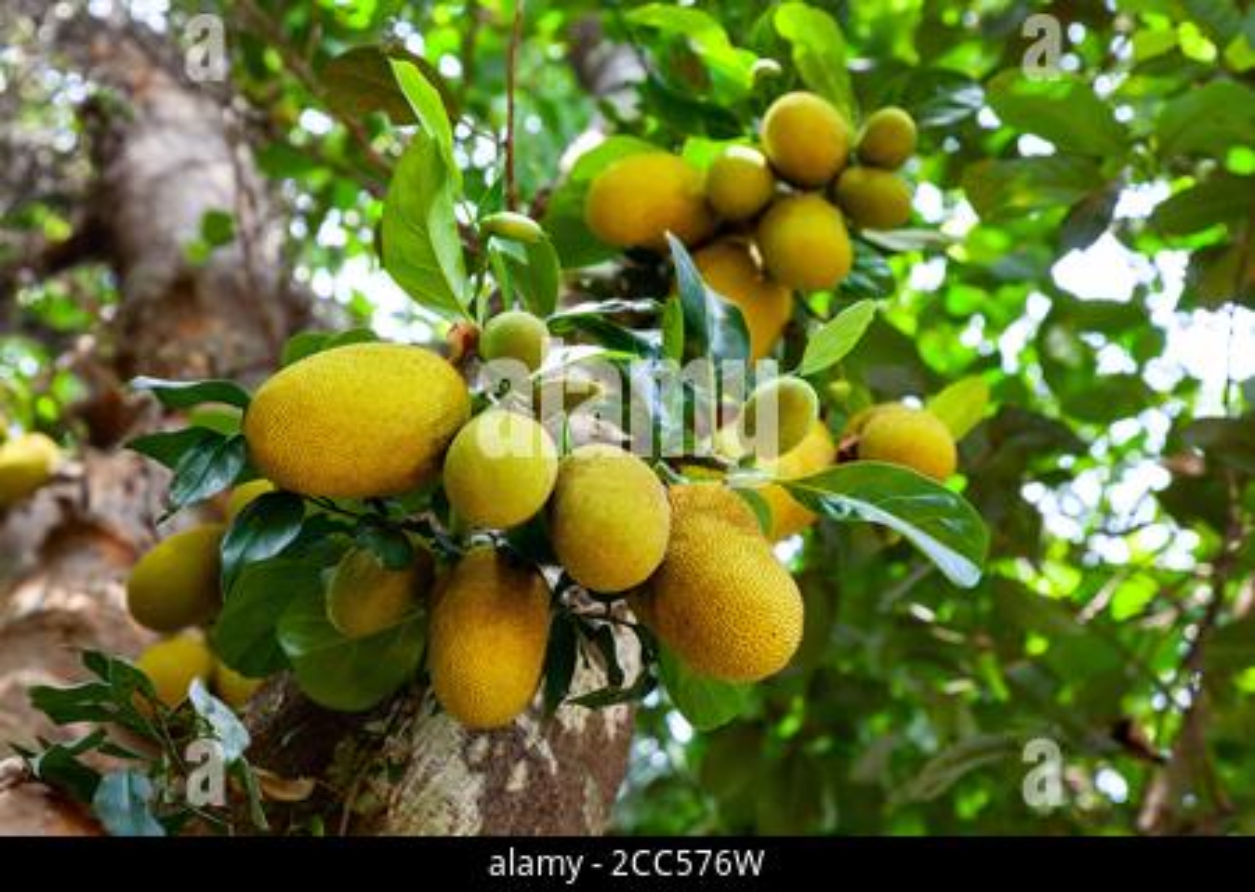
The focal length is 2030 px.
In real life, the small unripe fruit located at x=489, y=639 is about 0.2 m long.
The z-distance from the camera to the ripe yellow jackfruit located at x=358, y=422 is 2.2 m.
